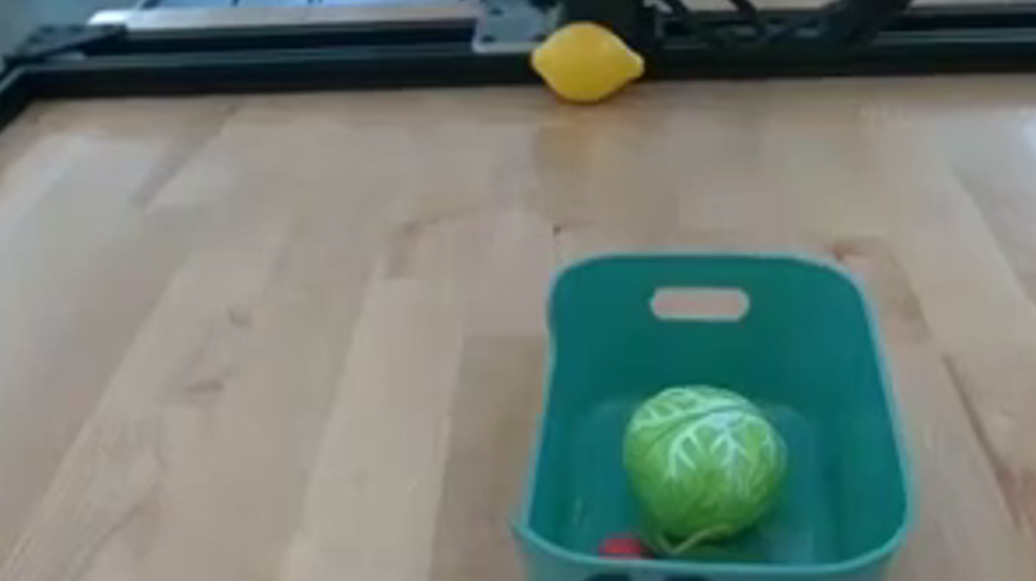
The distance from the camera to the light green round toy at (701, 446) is 32.7cm.
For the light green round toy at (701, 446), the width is 4.5cm.
